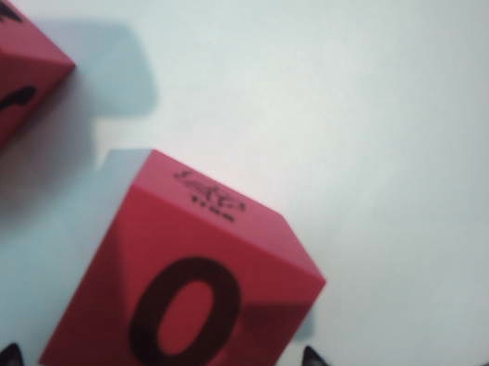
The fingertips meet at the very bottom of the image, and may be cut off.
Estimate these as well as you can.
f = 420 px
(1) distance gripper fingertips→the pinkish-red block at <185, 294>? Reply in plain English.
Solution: The fingertips are 0.6 inches from the pinkish-red block at <185, 294>.
